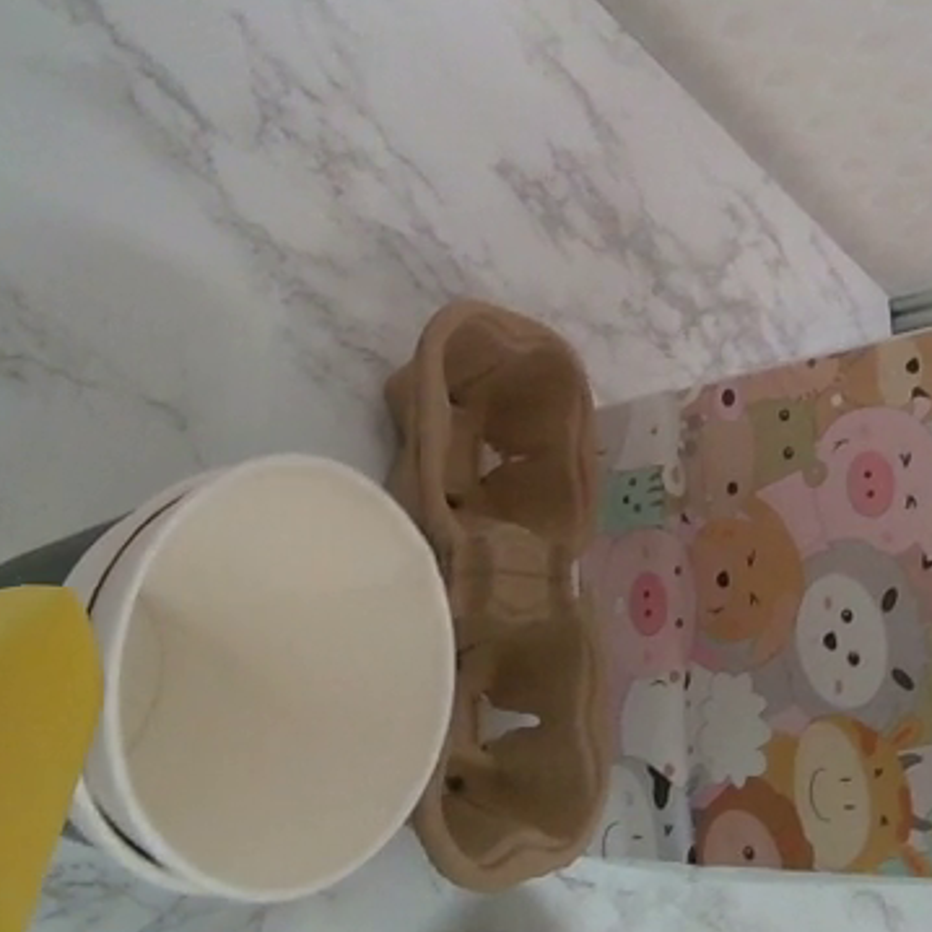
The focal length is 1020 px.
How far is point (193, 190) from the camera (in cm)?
36.4
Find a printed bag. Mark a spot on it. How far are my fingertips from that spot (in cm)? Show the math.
Where the fingertips would meet: at (609, 650), depth: about 9.5 cm
Printed bag: at (870, 569), depth: about 40.4 cm
Forward = object depth - fingertip depth = 40.4 - 9.5 = 30.9 cm
Right of the fingertips: about 10.7 cm
Down from the fingertips: about 6.5 cm
Straight-line distance = sqrt(forward^2 + right^2 + down^2) = sqrt(30.9^2 + 10.7^2 + 6.5^2) = 33.3 cm
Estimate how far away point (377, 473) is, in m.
0.407
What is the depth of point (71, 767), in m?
0.092
